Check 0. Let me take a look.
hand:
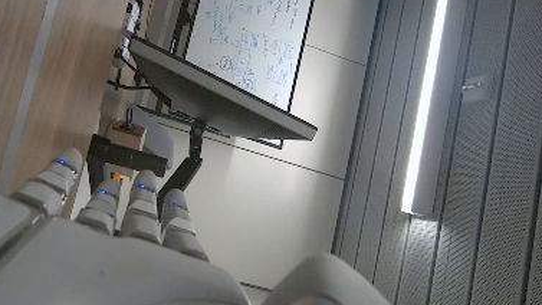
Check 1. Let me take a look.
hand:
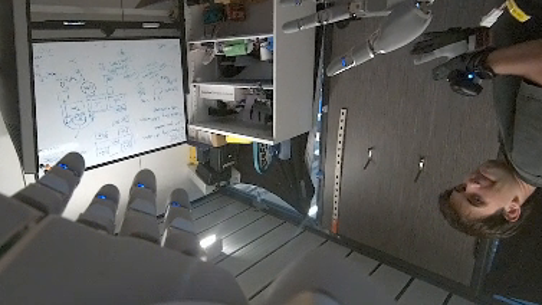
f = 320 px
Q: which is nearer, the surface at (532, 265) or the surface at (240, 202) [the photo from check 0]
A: The surface at (532, 265), by the look of it.
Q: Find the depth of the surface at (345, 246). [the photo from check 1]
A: Roughly 2.44 meters.
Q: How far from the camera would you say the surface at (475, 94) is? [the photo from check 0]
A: Roughly 1.82 meters.
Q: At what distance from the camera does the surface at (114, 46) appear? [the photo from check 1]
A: The surface at (114, 46) sits about 1.85 meters away.
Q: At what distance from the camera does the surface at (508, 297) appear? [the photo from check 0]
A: The depth is 1.47 meters.
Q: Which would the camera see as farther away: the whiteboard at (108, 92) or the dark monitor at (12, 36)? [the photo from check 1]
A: It would be the whiteboard.
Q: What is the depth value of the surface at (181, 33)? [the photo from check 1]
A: I'd estimate 2.24 meters.
